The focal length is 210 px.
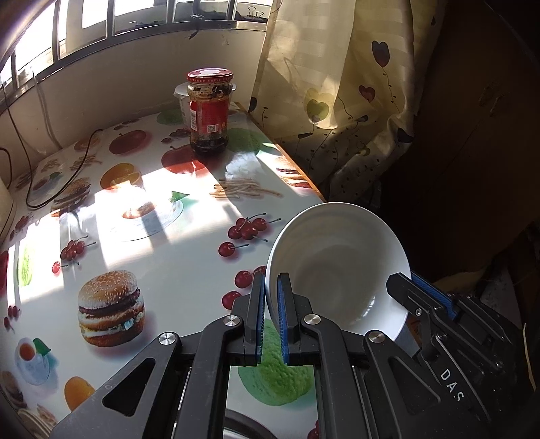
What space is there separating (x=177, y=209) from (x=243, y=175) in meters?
0.11

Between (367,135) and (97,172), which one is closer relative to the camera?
(97,172)

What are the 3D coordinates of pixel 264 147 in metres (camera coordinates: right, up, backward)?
(-0.006, 0.137, -0.345)

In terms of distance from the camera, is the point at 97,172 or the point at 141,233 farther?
the point at 97,172

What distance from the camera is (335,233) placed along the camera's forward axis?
152 millimetres

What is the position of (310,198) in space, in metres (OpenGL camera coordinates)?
(0.060, 0.040, -0.289)

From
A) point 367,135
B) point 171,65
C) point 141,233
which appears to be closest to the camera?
point 141,233

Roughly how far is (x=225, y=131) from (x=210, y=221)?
154mm

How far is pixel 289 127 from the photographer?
1.423 feet

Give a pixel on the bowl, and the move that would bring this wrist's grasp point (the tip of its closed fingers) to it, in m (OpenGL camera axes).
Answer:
[338,267], offset (0.056, 0.002, -0.027)

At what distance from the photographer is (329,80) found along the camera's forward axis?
0.32 meters

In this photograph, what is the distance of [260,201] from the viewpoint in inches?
10.69

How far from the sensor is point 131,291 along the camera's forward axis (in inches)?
6.90

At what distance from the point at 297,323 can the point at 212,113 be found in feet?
0.93

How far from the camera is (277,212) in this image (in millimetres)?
265

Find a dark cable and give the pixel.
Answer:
(51, 201)

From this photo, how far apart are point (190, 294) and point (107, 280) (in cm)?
10.3

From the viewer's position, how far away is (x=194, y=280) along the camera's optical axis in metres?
0.20

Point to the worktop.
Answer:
[162, 257]

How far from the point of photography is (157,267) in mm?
197
